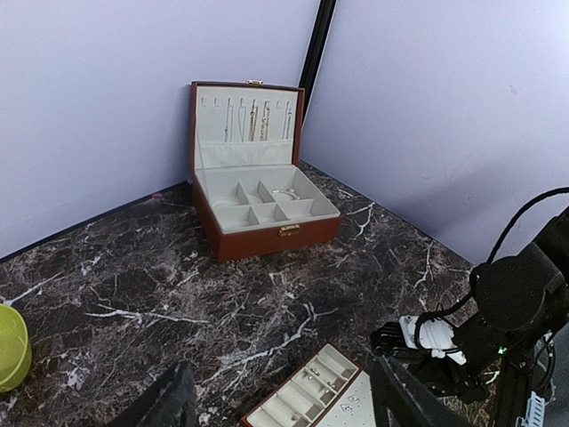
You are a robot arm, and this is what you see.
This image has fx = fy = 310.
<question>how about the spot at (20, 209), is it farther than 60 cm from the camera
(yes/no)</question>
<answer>no</answer>
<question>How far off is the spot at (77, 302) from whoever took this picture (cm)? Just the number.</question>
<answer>35</answer>
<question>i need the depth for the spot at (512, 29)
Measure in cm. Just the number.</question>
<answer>43</answer>
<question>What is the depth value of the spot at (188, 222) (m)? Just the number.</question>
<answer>0.53</answer>
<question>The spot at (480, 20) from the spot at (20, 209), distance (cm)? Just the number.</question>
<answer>95</answer>
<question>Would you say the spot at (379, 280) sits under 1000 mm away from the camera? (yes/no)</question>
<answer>yes</answer>
